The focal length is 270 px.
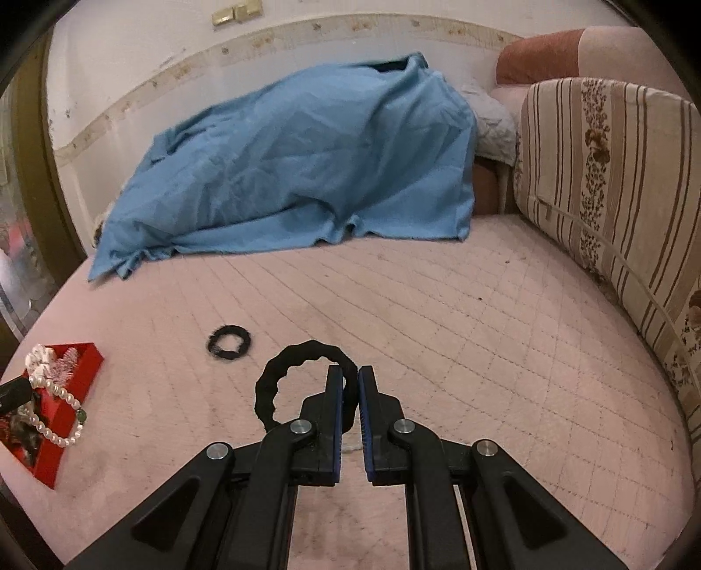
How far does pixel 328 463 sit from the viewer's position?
6.3 centimetres

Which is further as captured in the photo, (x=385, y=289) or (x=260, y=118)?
(x=260, y=118)

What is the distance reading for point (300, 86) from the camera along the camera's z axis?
17.94 inches

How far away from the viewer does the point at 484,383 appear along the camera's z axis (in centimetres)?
21.9

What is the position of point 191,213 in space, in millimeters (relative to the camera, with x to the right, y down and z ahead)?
(-339, -196, 498)

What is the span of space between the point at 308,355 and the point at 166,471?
19.6 centimetres

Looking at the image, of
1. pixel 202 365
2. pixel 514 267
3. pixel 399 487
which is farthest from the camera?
pixel 514 267

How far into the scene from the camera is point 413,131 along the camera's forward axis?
1.396ft

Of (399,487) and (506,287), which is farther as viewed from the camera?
(506,287)

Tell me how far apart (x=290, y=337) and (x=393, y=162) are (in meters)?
0.381

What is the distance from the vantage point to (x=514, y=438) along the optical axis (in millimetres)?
170

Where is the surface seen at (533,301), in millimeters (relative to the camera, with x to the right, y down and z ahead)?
(249, -2, 294)

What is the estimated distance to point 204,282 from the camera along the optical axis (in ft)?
1.384

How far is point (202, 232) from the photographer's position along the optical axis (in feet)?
1.723

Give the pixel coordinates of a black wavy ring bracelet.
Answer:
(281,386)

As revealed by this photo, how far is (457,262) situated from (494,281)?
6.8 cm

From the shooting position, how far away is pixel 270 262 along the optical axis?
1.453 ft

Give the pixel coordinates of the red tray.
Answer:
[86,373]

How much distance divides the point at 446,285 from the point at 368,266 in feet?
0.389
